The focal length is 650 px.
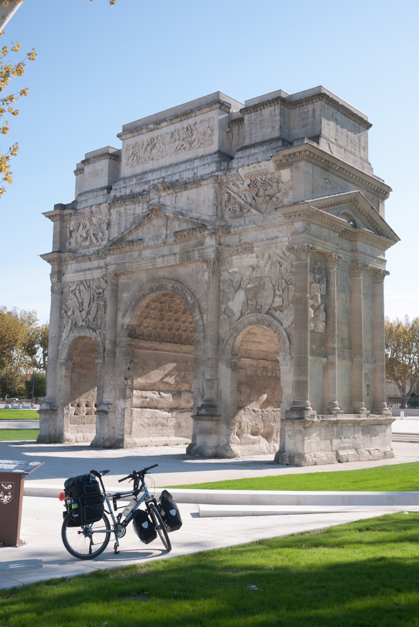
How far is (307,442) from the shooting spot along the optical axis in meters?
17.8

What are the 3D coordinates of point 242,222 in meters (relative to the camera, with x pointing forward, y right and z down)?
(20.42, 1.03, -2.86)

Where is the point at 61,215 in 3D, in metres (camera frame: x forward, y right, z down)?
(26.97, -6.13, -4.06)

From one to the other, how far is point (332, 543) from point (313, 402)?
1091 centimetres

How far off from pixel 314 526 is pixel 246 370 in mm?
11774

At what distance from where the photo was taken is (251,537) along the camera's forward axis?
28.0 feet

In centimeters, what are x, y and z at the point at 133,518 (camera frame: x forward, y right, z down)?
(744, -87, 234)

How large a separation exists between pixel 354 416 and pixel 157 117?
12870 mm

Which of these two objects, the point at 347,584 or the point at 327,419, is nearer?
the point at 347,584

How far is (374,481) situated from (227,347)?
793cm

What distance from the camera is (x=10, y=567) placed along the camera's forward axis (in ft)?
22.3

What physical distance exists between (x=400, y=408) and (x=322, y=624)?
67554 millimetres

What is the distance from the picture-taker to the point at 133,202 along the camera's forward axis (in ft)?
78.2

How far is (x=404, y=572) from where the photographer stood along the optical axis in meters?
6.38

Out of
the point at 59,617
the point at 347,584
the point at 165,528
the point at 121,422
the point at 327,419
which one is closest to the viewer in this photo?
the point at 59,617

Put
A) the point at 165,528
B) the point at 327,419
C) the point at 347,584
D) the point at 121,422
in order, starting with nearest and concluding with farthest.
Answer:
1. the point at 347,584
2. the point at 165,528
3. the point at 327,419
4. the point at 121,422

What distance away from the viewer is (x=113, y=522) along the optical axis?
736 centimetres

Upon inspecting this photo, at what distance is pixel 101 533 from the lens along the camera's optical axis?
24.9 ft

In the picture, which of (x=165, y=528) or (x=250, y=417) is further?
(x=250, y=417)

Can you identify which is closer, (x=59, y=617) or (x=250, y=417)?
(x=59, y=617)

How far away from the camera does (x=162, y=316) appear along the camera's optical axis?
24766mm

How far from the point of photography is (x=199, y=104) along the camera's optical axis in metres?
22.5

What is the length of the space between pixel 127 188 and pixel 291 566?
771 inches
